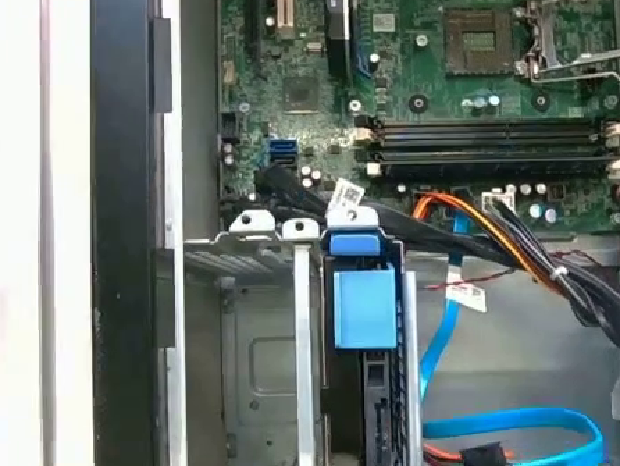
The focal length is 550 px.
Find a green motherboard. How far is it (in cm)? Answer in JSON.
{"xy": [439, 38], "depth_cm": 32.8}
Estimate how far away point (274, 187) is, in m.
0.265
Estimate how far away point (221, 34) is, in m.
0.329
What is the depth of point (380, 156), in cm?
30.8
